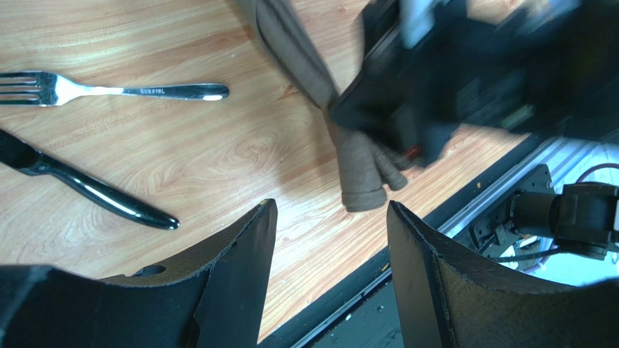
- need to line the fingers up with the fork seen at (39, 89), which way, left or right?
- Left.
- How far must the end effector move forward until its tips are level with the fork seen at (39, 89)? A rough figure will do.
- 10 centimeters.
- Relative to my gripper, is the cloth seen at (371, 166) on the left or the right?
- Right.
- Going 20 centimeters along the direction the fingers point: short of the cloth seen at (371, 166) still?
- No.
